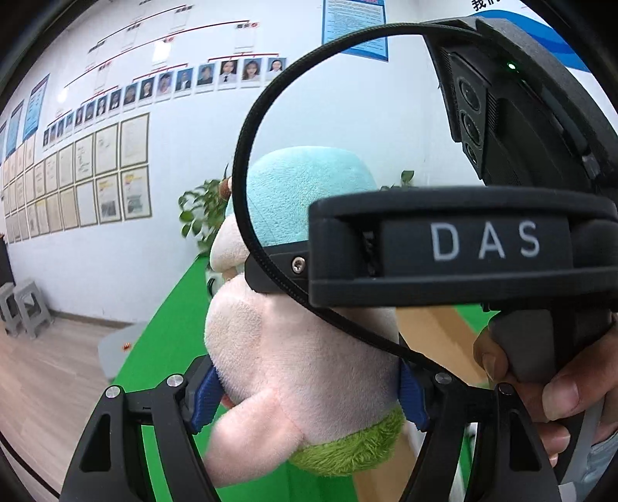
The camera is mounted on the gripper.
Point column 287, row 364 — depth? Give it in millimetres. Maybe 89 mm.
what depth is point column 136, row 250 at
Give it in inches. Approximately 63.3 in.
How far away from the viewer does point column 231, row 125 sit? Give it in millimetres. Estimated at 1398 mm.
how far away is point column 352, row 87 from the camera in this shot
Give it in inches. Around 54.2 in.
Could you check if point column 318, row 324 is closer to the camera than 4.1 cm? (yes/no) No.
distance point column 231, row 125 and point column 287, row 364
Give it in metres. ~1.760 m
